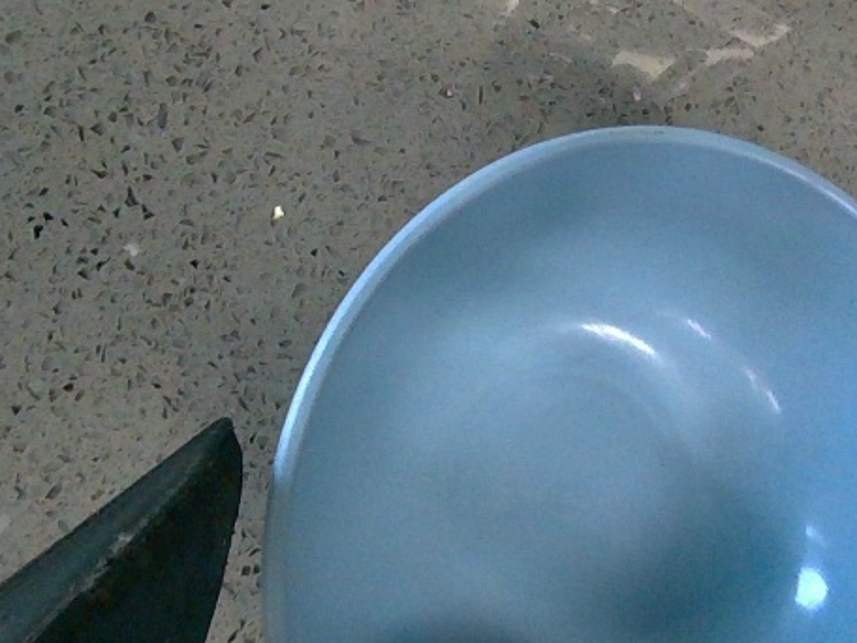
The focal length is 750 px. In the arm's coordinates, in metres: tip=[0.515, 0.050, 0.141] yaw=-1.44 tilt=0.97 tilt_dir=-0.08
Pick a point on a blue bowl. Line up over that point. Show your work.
Blue bowl: pixel (566, 502)
Spot straight below the gripper: (444, 494)
Error right in the image ≈ 0.026 m
Error up in the image ≈ 0.001 m
Image right, in the arm's axes = (cos(yaw), sin(yaw)) = (cos(-1.44), sin(-1.44)) = (0.130, -0.991)
Image up, in the arm's axes = (-sin(yaw), cos(yaw)) = (0.991, 0.130)
Move = error right * image right + error up * image up = 0.026 * (0.130, -0.991) + 0.001 * (0.991, 0.130) = (0.004, -0.026) m
Target = tip + move = (0.515, 0.050) + (0.004, -0.026) = (0.519, 0.024) m
Length of the move = sqrt(0.004^2 + (-0.026)^2) = 0.026 m
Already lined up (within 0.02 m)? 0.026 >= 0.02, so no
